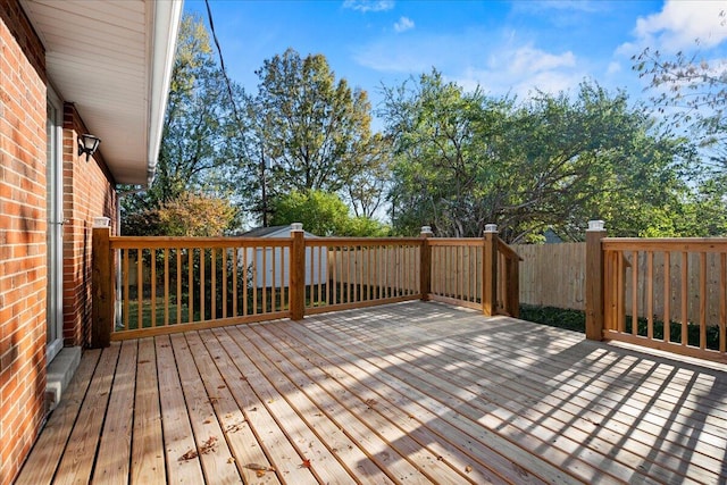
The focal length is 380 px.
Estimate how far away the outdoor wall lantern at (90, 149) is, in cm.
346.5
